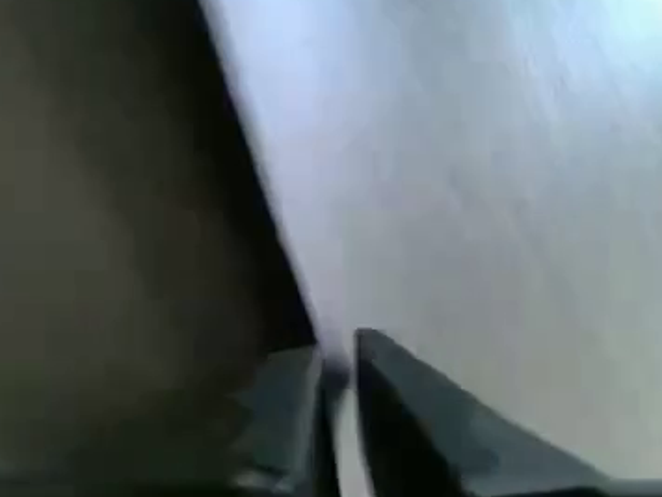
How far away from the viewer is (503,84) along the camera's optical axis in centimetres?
16.6

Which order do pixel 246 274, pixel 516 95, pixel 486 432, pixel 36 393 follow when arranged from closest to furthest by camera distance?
pixel 486 432 < pixel 36 393 < pixel 246 274 < pixel 516 95

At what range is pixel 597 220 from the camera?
174 mm

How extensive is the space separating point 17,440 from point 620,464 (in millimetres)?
141

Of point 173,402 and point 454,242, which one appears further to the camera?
point 454,242

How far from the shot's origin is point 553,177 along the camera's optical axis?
168 mm

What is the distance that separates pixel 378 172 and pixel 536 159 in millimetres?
56

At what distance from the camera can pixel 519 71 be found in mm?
171

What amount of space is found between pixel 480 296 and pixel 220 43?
80 mm

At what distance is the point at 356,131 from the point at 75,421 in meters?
0.081

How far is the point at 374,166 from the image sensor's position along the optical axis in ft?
0.437

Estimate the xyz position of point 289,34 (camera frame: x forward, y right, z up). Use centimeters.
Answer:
(12.8, -0.9, 4.6)

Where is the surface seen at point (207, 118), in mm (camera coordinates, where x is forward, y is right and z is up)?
(115, -24, 25)

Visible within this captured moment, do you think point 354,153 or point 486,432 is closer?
point 486,432

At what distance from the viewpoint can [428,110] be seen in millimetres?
147

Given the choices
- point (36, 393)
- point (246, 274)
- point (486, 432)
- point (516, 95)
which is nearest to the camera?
point (486, 432)

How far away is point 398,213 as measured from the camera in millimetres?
134

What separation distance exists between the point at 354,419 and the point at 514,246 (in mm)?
72

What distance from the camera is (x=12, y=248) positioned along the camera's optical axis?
0.091m

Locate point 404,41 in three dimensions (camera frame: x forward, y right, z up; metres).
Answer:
(0.149, 0.018, 0.050)

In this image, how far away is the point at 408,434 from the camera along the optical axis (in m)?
0.070

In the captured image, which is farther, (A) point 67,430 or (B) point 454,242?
(B) point 454,242

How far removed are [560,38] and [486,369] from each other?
0.108m
